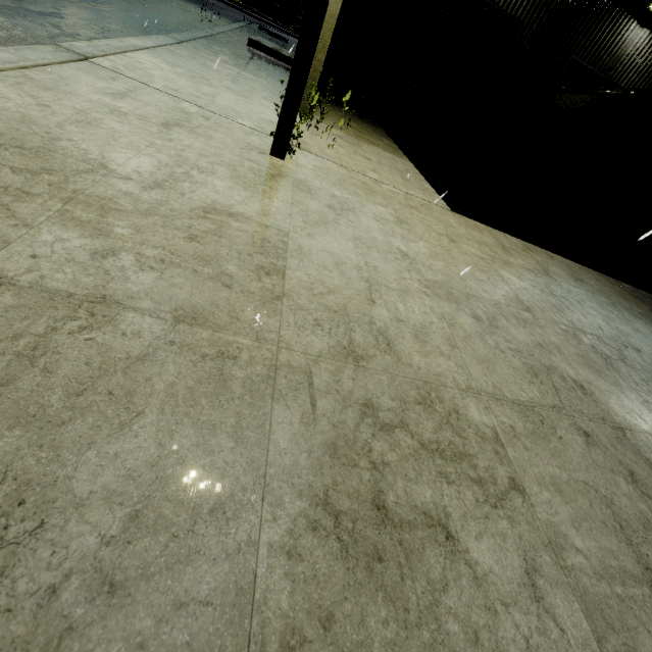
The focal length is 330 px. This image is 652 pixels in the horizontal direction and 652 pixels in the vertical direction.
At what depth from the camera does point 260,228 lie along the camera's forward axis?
2.43m

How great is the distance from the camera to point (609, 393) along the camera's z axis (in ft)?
8.59

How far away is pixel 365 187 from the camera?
168 inches

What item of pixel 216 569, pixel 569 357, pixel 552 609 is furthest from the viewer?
pixel 569 357

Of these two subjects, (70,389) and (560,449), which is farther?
(560,449)

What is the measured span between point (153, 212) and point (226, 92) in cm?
428

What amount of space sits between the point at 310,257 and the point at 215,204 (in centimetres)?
81

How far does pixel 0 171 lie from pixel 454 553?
2874 mm

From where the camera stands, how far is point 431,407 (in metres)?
1.72

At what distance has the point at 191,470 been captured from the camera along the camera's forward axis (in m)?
1.07

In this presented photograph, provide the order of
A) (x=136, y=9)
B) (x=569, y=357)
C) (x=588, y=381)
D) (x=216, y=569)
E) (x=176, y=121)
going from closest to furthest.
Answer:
(x=216, y=569)
(x=588, y=381)
(x=569, y=357)
(x=176, y=121)
(x=136, y=9)

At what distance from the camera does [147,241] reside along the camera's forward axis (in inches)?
72.1

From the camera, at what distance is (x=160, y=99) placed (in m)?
3.70

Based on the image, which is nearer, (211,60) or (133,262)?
(133,262)

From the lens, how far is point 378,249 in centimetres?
295

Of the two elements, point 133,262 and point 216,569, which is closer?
point 216,569

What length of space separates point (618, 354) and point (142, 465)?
4241 mm

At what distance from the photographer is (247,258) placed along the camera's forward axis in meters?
2.08

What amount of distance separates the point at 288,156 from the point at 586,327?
390cm

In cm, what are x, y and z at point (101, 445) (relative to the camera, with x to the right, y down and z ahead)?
(-71, 38, 103)

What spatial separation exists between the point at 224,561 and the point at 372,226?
3037 millimetres

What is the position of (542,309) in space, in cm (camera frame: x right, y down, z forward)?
(228, -18, 343)

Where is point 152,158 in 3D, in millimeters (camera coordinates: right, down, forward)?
(-1367, -1322, 2577)
